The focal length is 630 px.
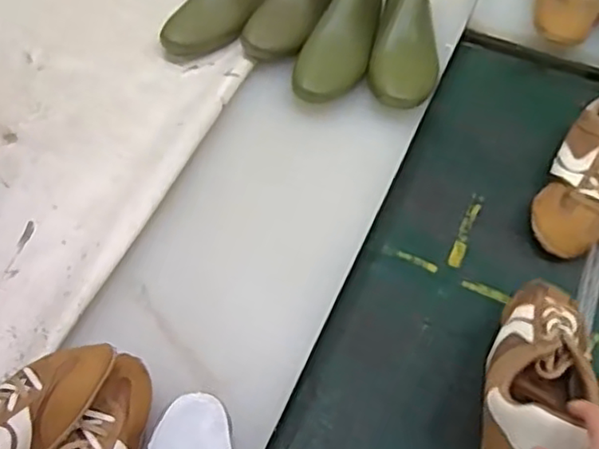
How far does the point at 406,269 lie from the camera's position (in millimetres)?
813

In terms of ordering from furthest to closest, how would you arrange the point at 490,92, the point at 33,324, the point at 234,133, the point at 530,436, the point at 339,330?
the point at 490,92, the point at 234,133, the point at 339,330, the point at 33,324, the point at 530,436

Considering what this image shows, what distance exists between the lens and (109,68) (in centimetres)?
89.3

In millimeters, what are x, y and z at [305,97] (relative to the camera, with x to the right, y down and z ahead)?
(1, -170, 875)

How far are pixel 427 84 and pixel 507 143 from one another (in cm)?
13.7

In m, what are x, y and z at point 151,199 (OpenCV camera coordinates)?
(-0.183, -0.031, 0.755)

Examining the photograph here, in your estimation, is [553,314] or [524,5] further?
[524,5]

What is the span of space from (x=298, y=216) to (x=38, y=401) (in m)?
0.39

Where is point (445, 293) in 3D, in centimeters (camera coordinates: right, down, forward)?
(16.3, 8.2, 80.3)

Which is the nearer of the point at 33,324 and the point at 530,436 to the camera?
the point at 530,436

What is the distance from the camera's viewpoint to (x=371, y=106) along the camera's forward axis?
2.931ft

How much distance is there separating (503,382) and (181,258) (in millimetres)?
348

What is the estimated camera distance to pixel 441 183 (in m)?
0.90

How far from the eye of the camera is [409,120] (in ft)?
2.93

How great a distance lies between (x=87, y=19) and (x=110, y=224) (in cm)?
40.0

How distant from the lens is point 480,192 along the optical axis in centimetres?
89.8

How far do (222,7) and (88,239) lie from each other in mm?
419

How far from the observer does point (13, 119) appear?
2.685ft

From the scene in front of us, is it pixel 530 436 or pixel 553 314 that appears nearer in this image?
pixel 530 436

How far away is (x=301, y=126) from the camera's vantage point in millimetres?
854

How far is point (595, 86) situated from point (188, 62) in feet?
1.97

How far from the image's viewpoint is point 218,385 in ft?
2.13

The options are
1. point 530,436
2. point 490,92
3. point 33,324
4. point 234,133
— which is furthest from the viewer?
point 490,92
